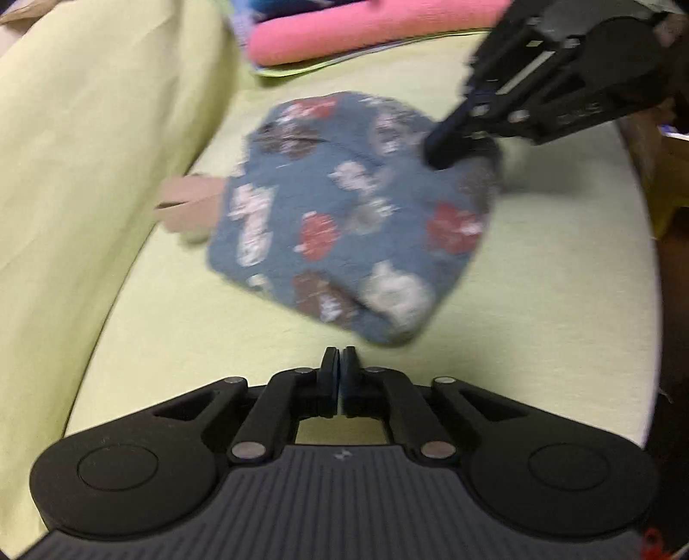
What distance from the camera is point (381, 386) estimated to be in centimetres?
10.1

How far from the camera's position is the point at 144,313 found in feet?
1.030

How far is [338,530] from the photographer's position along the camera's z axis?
0.135ft

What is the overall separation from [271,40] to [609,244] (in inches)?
23.20

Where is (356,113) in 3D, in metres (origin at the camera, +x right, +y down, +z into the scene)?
(0.010, -0.123, 0.211)

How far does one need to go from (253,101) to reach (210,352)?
483 mm

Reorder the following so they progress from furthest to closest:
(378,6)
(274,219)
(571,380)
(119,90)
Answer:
(378,6) > (119,90) > (274,219) > (571,380)

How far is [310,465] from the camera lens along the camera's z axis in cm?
5.8

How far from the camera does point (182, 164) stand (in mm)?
438

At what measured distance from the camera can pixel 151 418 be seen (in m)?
0.067

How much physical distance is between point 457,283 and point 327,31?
482 millimetres

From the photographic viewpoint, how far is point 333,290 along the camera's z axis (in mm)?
184

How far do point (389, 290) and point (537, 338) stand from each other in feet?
0.278

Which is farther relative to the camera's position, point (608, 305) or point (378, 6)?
point (378, 6)

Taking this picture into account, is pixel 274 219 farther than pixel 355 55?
No

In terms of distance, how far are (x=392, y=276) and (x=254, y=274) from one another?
0.095 meters

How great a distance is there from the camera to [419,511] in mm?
45

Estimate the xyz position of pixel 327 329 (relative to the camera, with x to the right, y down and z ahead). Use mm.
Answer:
(-9, 28, 205)

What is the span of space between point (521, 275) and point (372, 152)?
12.2 cm

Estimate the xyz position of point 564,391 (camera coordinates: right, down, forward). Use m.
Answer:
(0.112, 0.054, 0.130)

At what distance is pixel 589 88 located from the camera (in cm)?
8.6

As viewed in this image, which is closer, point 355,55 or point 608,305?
point 608,305

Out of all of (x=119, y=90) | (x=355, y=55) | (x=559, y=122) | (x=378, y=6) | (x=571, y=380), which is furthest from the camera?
(x=355, y=55)
